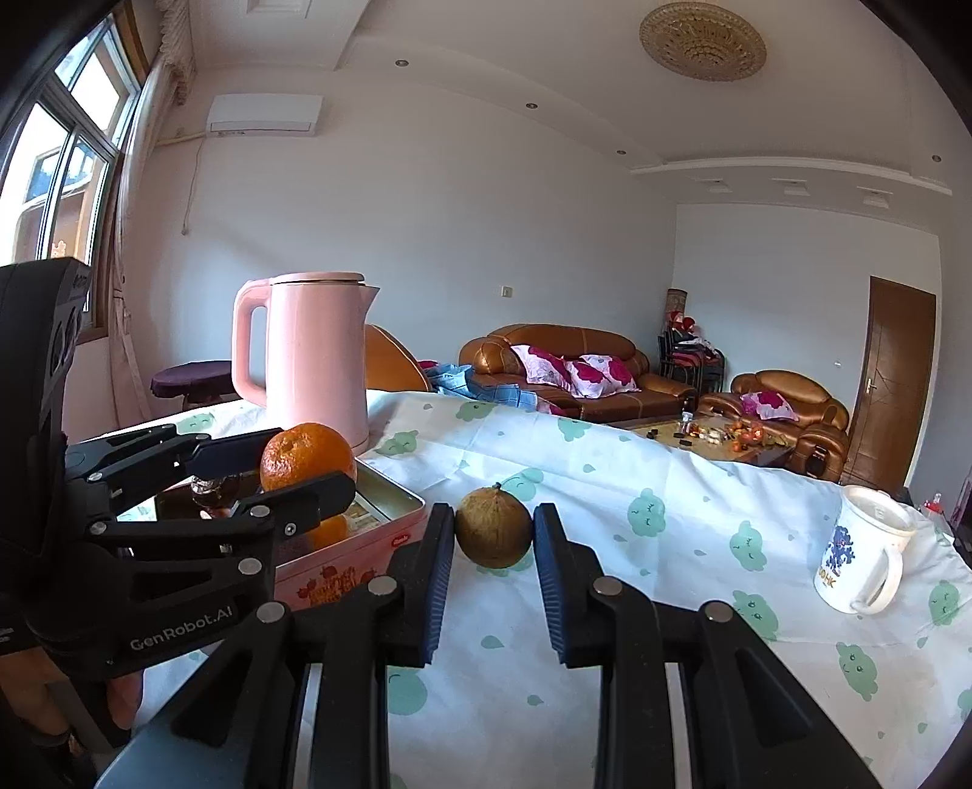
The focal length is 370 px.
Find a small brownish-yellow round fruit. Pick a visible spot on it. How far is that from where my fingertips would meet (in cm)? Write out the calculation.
Where the fingertips would meet: at (493, 520), depth ≈ 12.9 cm
Small brownish-yellow round fruit: at (494, 527), depth ≈ 11.3 cm
Ahead = object depth - fingertip depth = 11.3 - 12.9 = -1.6 cm
Right of the fingertips ≈ 0.0 cm
Down from the fingertips ≈ -0.3 cm
Distance = sqrt(ahead^2 + right^2 + down^2) = sqrt((-1.6)^2 + 0.0^2 + (-0.3)^2) = 1.6 cm
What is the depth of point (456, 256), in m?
2.671
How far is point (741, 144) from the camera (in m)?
2.109
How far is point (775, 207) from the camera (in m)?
2.800
